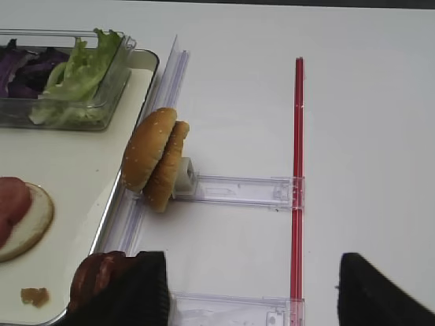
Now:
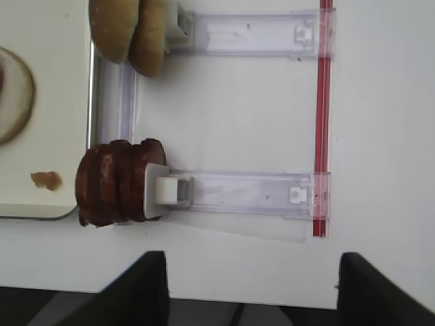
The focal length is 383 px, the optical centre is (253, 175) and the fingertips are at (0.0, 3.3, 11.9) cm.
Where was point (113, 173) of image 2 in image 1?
[110, 271]
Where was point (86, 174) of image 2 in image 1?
[85, 270]
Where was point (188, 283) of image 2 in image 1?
out of view
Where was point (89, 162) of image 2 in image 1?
[90, 261]
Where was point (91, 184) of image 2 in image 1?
[88, 277]
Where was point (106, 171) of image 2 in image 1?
[105, 268]
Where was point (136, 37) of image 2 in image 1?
[157, 169]
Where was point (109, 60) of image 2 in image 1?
[129, 187]
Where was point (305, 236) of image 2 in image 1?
out of view
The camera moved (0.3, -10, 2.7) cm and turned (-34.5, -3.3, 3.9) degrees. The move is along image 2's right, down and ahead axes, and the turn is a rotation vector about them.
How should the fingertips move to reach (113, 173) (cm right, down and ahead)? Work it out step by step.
Match in image 1: (110, 271)
Lens distortion: small
Corrected for the turn = (110, 271) rotated by (34.5, 3.3, -3.9) degrees = (130, 42)
Shift in y = 42 - 173 = -131 px
Pixels from centre = 42 - 175 = -133 px
Depth = (focal length · move down - pixels from centre · move ahead) / shift = (383 · (-10) - (-133) · 2.7) / (-131) = (-3830 - (-359.1)) / (-131) = -3470.9 / (-131) = 26.5 cm
Right of the camera = (x - centre x) · depth / focal length = (113 - 253) · 26.5 / 383 = -9.7 cm
Down from the camera = (y - centre y) · depth / focal length = (173 - 175) · 26.5 / 383 = -0.1 cm
Offset = (right, down, depth) - fingertips = (-9.7, -0.1, 26.5) - (0.0, 3.3, 11.9) = (-9.7, -3.4, 14.6) cm
Between the fingers? no
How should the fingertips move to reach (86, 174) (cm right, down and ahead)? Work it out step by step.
Match in image 1: (85, 270)
Lens distortion: small
Corrected for the turn = (85, 270) rotated by (34.5, 3.3, -3.9) degrees = (106, 43)
Shift in y = 43 - 174 = -131 px
Pixels from centre = 43 - 175 = -132 px
Depth = (focal length · move down - pixels from centre · move ahead) / shift = (383 · (-10) - (-132) · 2.7) / (-131) = (-3830 - (-356.4)) / (-131) = -3473.6 / (-131) = 26.5 cm
Right of the camera = (x - centre x) · depth / focal length = (86 - 253) · 26.5 / 383 = -11.6 cm
Down from the camera = (y - centre y) · depth / focal length = (174 - 175) · 26.5 / 383 = -0.1 cm
Offset = (right, down, depth) - fingertips = (-11.6, -0.1, 26.5) - (0.0, 3.3, 11.9) = (-11.6, -3.4, 14.6) cm
Between the fingers? no
